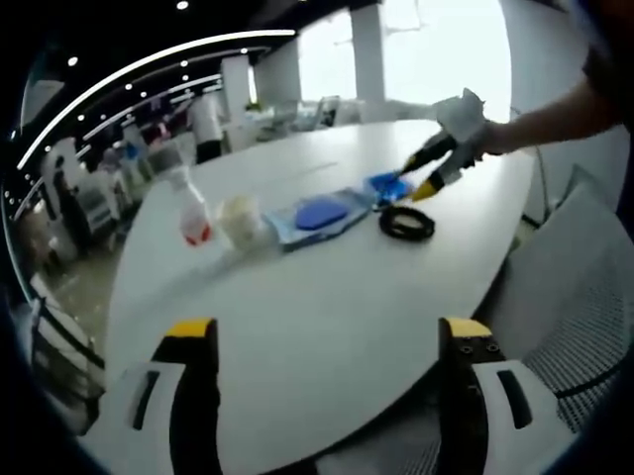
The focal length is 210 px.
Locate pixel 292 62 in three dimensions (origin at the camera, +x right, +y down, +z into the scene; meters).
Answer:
(-0.740, -3.818, 3.492)

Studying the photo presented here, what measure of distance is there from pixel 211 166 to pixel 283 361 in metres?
0.906

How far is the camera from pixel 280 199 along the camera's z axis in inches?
19.64

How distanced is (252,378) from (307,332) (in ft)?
0.291

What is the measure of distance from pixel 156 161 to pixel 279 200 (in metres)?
2.081

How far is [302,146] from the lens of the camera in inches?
34.94

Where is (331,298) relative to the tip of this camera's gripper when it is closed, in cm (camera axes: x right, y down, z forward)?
(1.0, 3.4, 14.6)

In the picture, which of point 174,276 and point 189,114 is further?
point 189,114

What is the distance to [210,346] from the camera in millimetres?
74

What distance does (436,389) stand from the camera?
0.505 ft

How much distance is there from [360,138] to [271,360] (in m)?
1.023

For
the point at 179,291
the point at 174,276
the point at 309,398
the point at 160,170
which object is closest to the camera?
the point at 309,398

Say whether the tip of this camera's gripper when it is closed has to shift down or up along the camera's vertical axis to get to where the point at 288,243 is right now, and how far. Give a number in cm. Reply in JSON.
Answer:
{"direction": "up", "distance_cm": 3.3}

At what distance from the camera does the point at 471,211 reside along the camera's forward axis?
40.3cm

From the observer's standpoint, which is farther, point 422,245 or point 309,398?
point 422,245

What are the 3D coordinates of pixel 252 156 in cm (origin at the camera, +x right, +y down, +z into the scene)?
(-32.6, -34.2, 84.7)

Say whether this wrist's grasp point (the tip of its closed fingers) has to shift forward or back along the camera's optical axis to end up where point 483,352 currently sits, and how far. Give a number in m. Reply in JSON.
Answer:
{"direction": "back", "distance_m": 0.061}

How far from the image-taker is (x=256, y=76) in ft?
15.030

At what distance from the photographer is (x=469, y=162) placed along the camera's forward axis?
256mm

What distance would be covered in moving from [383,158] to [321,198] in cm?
37.3

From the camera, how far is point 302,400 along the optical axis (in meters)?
0.164

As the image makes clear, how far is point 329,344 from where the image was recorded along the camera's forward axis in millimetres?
217

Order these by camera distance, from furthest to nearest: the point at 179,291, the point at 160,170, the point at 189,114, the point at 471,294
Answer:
the point at 189,114
the point at 160,170
the point at 179,291
the point at 471,294

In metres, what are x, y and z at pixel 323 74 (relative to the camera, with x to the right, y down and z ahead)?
(-0.048, -3.014, 3.142)

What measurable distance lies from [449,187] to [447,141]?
260mm

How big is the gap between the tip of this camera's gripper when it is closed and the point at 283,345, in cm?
13.1
